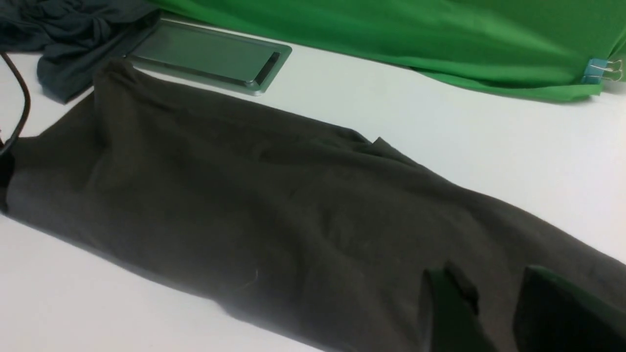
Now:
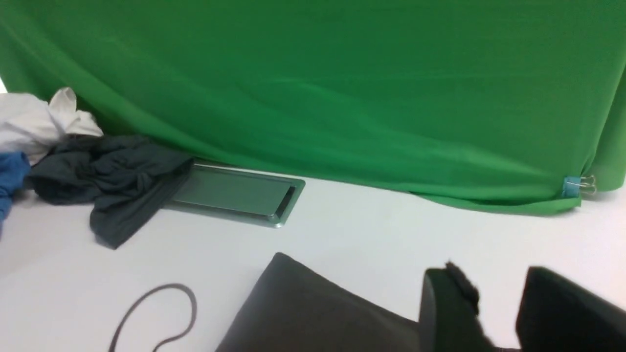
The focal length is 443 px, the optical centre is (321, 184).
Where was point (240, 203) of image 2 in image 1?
[215, 65]
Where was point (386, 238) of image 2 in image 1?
[379, 114]
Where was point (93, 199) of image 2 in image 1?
[42, 47]
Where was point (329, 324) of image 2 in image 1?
[308, 199]
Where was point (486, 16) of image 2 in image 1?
out of view
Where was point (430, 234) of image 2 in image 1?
[429, 114]
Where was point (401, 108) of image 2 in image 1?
out of view
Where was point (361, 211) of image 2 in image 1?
[353, 84]
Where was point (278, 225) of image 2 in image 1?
[257, 92]
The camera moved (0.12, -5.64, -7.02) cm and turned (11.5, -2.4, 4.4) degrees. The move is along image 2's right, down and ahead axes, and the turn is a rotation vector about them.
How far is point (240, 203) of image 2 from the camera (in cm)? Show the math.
Same point in image 1: (215, 65)
Lens distortion: small
Corrected for the turn = (215, 65) rotated by (-11.5, 2.4, -4.4) degrees = (232, 165)
Parallax in y = 165 - 203 = -38 px
Pixels from centre = 165 - 184 = -19 px
Depth = (focal length * move down - pixels from centre * move ahead) / parallax = (443 * (-5.64) - (-19) * (-7.02)) / (-38) = (-2498.52 - 133.38) / (-38) = -2631.9 / (-38) = 69.3 cm
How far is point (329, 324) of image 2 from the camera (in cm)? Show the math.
Same point in image 1: (308, 199)
Lens distortion: small
Corrected for the turn = (308, 199) rotated by (-11.5, 2.4, -4.4) degrees = (331, 290)
Parallax in y = 290 - 324 = -34 px
Pixels from centre = 290 - 184 = 106 px
Depth = (focal length * move down - pixels from centre * move ahead) / parallax = (443 * (-5.64) - 106 * (-7.02)) / (-34) = (-2498.52 - (-744.12)) / (-34) = -1754.4 / (-34) = 51.6 cm
